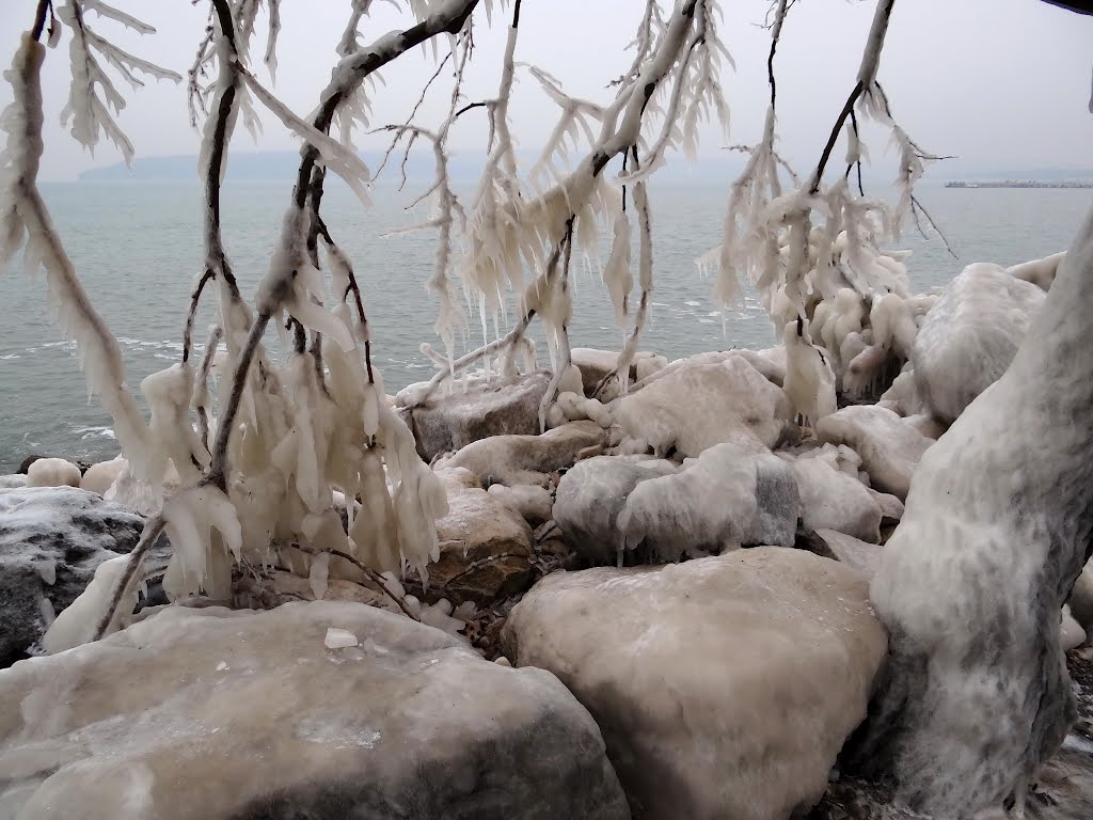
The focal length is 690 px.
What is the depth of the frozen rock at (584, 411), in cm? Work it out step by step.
Opposite edges: (556, 401), (613, 419)
Actual size ~ 32.8 cm
Size in the image = sqrt((613 - 556)**2 + (419 - 401)**2) = 60 px
Distance from the camera = focal length * actual size / size in the image = 690 * 32.8 / 60 = 377.2 cm
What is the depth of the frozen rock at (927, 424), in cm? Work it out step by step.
Opposite edges: (905, 417), (937, 440)
Actual size ~ 20.5 cm
Size in the image = sqrt((937 - 905)**2 + (440 - 417)**2) = 39 px
Distance from the camera = focal length * actual size / size in the image = 690 * 20.5 / 39 = 362.7 cm
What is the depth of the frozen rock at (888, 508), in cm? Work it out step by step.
Opposite edges: (872, 488), (890, 524)
Actual size ~ 17.2 cm
Size in the image = sqrt((890 - 872)**2 + (524 - 488)**2) = 40 px
Distance from the camera = focal length * actual size / size in the image = 690 * 17.2 / 40 = 296.7 cm
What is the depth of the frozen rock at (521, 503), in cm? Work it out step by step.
Opposite edges: (495, 483), (547, 521)
Actual size ~ 27.1 cm
Size in the image = sqrt((547 - 495)**2 + (521 - 483)**2) = 64 px
Distance from the camera = focal length * actual size / size in the image = 690 * 27.1 / 64 = 292.2 cm
